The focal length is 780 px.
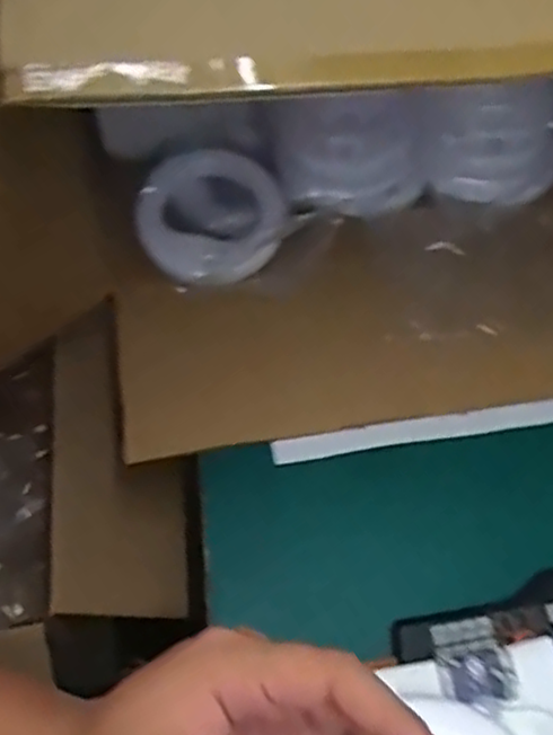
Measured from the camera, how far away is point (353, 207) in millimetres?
760

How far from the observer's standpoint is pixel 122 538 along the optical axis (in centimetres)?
74.7

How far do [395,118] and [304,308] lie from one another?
181 millimetres

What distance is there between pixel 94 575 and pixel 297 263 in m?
0.349

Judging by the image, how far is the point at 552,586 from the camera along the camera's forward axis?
1.899 ft

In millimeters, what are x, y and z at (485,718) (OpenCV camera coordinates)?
(105, 177, 384)

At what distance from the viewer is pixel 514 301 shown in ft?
2.334

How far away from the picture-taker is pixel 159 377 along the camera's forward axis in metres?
0.680

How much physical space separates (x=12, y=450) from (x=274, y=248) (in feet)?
1.777

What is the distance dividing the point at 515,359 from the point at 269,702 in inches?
19.59

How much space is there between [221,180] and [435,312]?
244 millimetres

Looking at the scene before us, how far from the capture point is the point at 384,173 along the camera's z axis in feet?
2.387

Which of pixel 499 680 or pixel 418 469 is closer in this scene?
pixel 499 680

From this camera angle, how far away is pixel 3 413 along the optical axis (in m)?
1.077

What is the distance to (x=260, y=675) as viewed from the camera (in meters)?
0.267

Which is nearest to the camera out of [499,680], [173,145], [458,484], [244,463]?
[499,680]

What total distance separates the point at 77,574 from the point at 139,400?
0.188 meters

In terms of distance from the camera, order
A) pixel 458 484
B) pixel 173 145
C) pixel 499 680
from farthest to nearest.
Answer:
1. pixel 173 145
2. pixel 458 484
3. pixel 499 680

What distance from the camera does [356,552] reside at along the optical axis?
77.3 cm

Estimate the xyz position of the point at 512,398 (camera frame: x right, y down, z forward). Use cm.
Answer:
(21.6, 2.8, 70.1)

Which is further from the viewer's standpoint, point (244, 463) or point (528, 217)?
point (528, 217)

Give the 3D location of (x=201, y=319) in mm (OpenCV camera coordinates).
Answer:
(-65, -42, 688)
